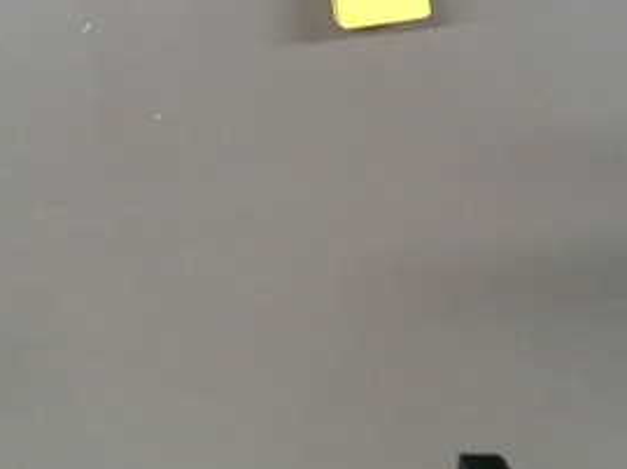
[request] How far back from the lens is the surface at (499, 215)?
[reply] 0.571m.
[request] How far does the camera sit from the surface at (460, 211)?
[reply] 0.569m.
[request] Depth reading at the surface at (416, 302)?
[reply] 0.585m.
